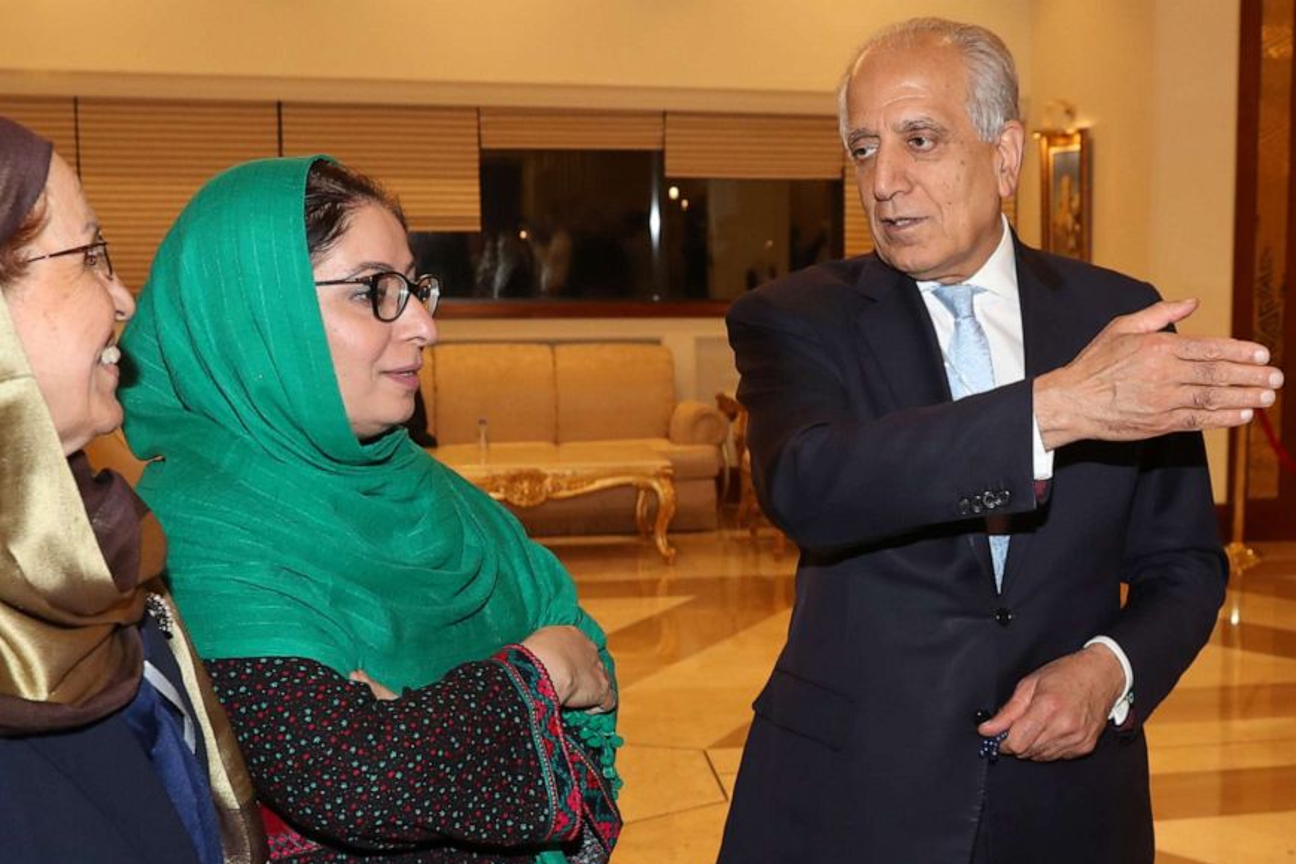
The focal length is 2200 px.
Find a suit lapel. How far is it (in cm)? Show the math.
Position in the image: (1037, 358)
Edges: (1007, 590), (1043, 256)
Span in pixels = √((1043 - 1007)² + (590 - 256)²) = 336 px
Physical span ≈ 33.2 cm
Distance = focal length × physical span / span in pixels = 2200 × 33.2 / 336 = 217.4 cm
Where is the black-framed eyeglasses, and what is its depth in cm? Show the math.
Position in the image: (394, 292)
Edges: (313, 283), (438, 295)
Span in pixels = √((438 - 313)² + (295 - 283)²) = 126 px
Physical span ≈ 11.9 cm
Distance = focal length × physical span / span in pixels = 2200 × 11.9 / 126 = 207.8 cm
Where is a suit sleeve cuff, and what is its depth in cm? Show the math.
Position in the image: (1126, 680)
Edges: (1109, 636), (1125, 720)
Span in pixels = √((1125 - 1109)² + (720 - 636)²) = 86 px
Physical span ≈ 8.3 cm
Distance = focal length × physical span / span in pixels = 2200 × 8.3 / 86 = 212.3 cm
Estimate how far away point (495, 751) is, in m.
2.027
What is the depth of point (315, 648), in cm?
201.5
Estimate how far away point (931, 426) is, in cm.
207.4
